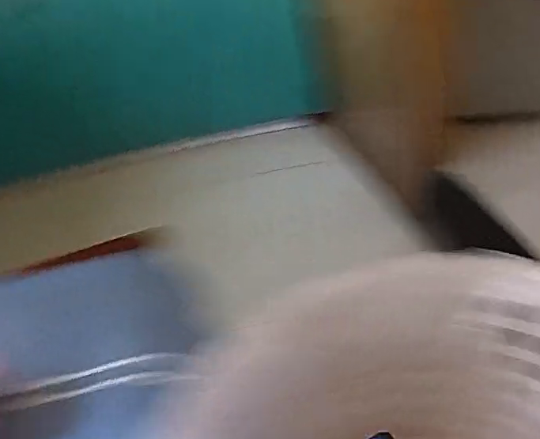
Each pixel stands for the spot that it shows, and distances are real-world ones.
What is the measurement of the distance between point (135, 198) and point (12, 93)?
548 millimetres

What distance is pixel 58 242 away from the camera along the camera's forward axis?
1.230 meters

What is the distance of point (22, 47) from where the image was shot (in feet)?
4.267

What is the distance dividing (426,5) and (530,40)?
73.8 centimetres

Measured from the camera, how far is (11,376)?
267 millimetres

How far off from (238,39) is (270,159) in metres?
0.392

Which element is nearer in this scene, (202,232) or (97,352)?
(97,352)

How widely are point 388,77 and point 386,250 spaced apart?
0.484 meters

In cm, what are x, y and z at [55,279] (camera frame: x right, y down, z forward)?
(-16.2, 4.3, 34.2)

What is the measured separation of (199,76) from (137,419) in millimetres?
1388

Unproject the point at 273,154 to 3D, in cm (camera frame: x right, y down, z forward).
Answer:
(1.6, -20.5, 153.7)

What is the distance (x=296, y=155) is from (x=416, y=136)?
1.462 ft

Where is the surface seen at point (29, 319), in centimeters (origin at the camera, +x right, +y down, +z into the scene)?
(-16.9, 6.8, 30.9)

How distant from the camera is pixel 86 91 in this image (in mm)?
1430

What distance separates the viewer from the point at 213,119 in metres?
1.585

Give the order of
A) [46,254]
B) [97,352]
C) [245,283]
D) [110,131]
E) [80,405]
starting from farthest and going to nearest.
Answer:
[110,131]
[46,254]
[245,283]
[97,352]
[80,405]

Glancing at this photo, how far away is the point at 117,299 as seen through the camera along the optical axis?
0.317 meters

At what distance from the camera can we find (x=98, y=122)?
149.7 centimetres

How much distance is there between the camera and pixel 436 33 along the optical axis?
95.1 cm

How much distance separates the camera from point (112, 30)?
1353 millimetres

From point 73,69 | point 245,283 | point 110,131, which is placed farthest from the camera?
point 110,131

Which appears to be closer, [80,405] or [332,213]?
[80,405]
